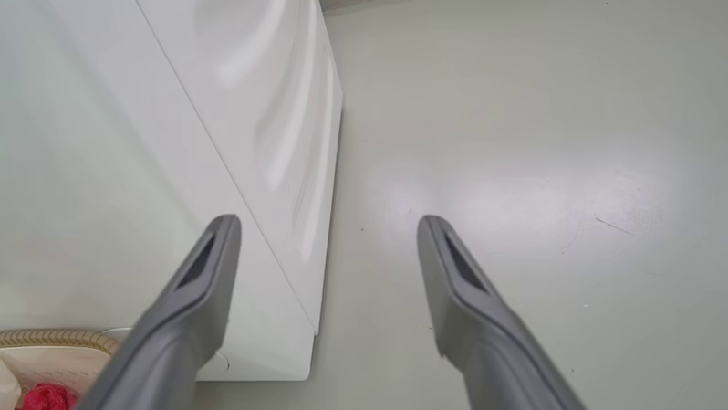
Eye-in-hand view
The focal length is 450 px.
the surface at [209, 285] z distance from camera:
8.3 centimeters
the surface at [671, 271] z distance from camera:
44.7 centimeters
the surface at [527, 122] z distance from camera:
62.1 centimeters
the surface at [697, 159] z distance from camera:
52.8 centimeters
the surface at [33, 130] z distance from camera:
18.2 centimeters
